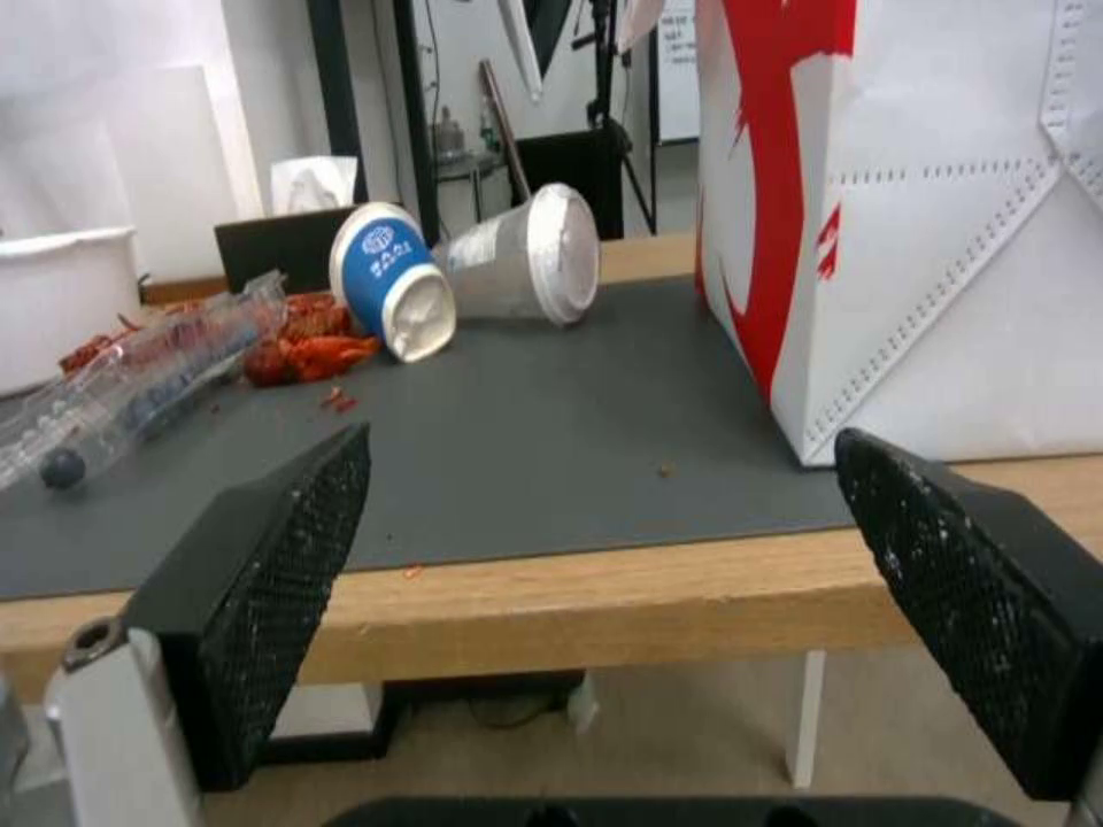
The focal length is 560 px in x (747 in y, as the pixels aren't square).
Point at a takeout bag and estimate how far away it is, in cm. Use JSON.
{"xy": [918, 218], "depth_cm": 20.8}
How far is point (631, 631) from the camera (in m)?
0.179
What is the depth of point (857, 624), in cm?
17.0
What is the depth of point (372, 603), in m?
0.200
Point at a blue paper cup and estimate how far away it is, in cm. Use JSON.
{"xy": [391, 283], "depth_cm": 44.5}
